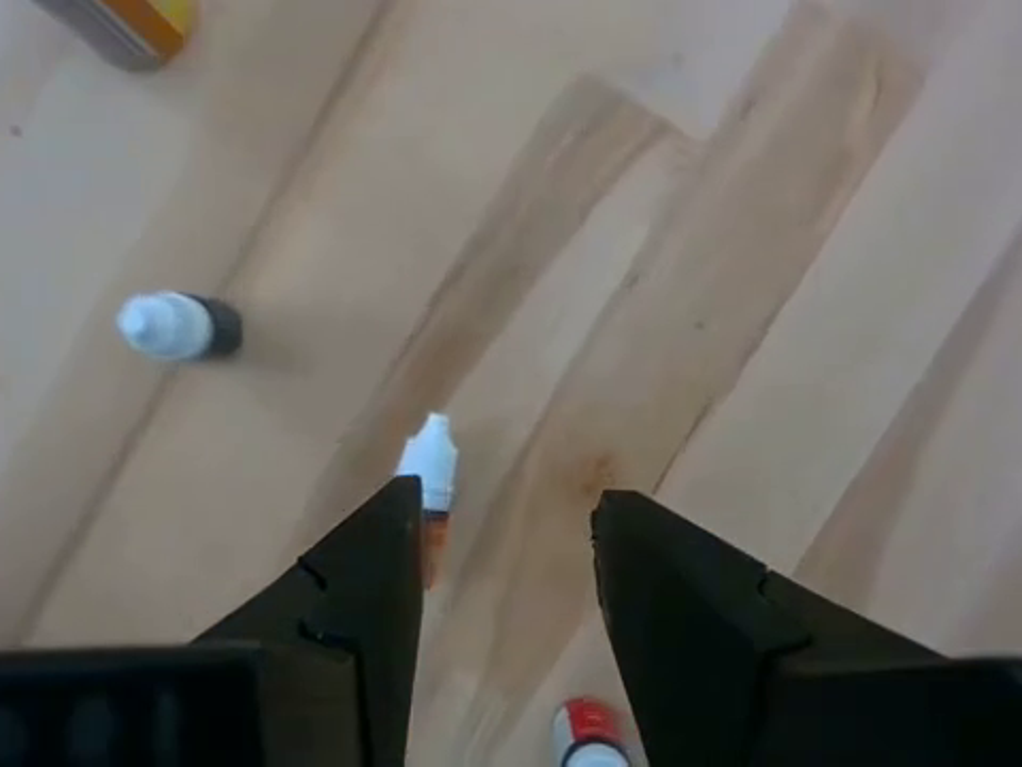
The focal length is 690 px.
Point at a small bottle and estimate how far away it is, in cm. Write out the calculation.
Location: (175, 327)
Opposite edges: (179, 292), (179, 358)
Span in pixels = 358 − 292 = 66 px
True span ≈ 1.7 cm
Depth = focal length × true span ÷ span in pixels = 690 × 1.7 ÷ 66 = 17.8 cm
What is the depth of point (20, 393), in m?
0.208
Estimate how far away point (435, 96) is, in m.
0.197
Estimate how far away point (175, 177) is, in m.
0.202
